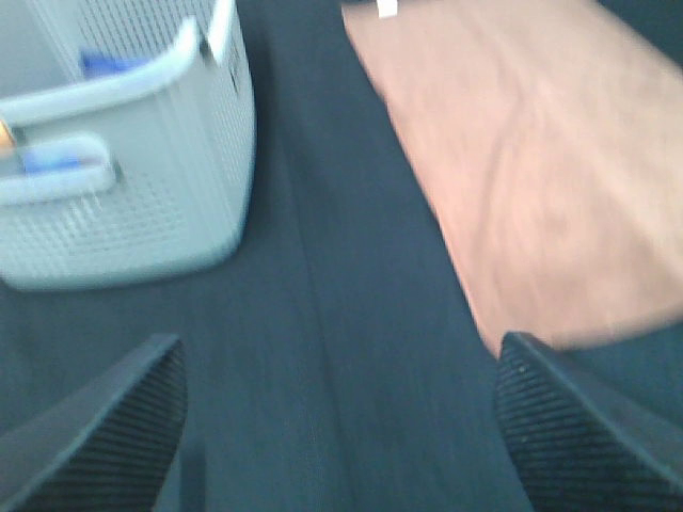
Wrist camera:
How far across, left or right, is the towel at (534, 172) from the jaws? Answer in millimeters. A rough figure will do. 195 millimetres right
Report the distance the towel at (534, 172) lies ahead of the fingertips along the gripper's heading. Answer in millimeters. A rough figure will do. 397 millimetres
